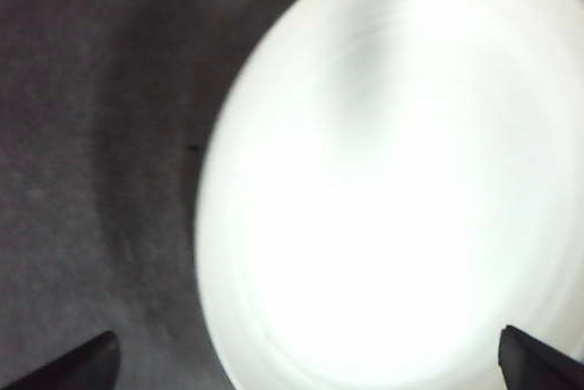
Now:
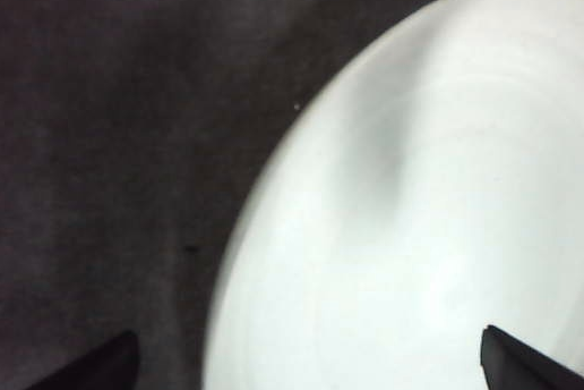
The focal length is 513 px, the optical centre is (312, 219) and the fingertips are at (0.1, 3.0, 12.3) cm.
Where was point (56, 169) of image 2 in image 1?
[95, 72]
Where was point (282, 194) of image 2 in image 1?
[261, 99]
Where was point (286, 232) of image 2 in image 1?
[268, 137]
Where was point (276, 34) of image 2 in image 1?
out of view
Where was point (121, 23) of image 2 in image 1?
out of view
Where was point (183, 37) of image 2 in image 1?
out of view
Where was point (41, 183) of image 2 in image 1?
[84, 83]
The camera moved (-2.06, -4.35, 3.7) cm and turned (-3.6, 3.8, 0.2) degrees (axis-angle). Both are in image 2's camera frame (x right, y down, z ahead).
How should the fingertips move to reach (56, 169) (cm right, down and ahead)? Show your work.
In image 1: (95, 72)
Lens distortion: small
Corrected for the turn = (95, 72) rotated by (3.6, -3.8, -0.2) degrees = (48, 32)
Parallax in y = 32 - 169 = -137 px
Pixels from centre = 32 - 219 = -187 px
Depth = (focal length * move down - pixels from centre * move ahead) / parallax = (513 * (-4.35) - (-187) * 3.7) / (-137) = (-2231.55 - (-691.9)) / (-137) = -1539.65 / (-137) = 11.2 cm
Right of the camera = (x - centre x) * depth / focal length = (56 - 312) * 11.2 / 513 = -5.6 cm
Down from the camera = (y - centre y) * depth / focal length = (169 - 219) * 11.2 / 513 = -1.1 cm
Offset = (right, down, depth) - fingertips = (-5.6, -1.1, 11.2) - (0.1, 3.0, 12.3) = (-5.7, -4.1, -1.1) cm
Between the fingers? no
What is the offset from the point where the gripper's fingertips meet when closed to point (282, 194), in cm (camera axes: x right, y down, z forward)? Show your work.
In image 1: (261, 99)
Lens distortion: small
Corrected for the turn = (261, 99) rotated by (3.6, -3.8, -0.2) degrees = (225, 63)
Parallax in y = 63 - 194 = -131 px
Pixels from centre = 63 - 219 = -156 px
Depth = (focal length * move down - pixels from centre * move ahead) / parallax = (513 * (-4.35) - (-156) * 3.7) / (-131) = (-2231.55 - (-577.2)) / (-131) = -1654.35 / (-131) = 12.6 cm
Right of the camera = (x - centre x) * depth / focal length = (282 - 312) * 12.6 / 513 = -0.7 cm
Down from the camera = (y - centre y) * depth / focal length = (194 - 219) * 12.6 / 513 = -0.6 cm
Offset = (right, down, depth) - fingertips = (-0.7, -0.6, 12.6) - (0.1, 3.0, 12.3) = (-0.8, -3.6, 0.3) cm
Between the fingers? no
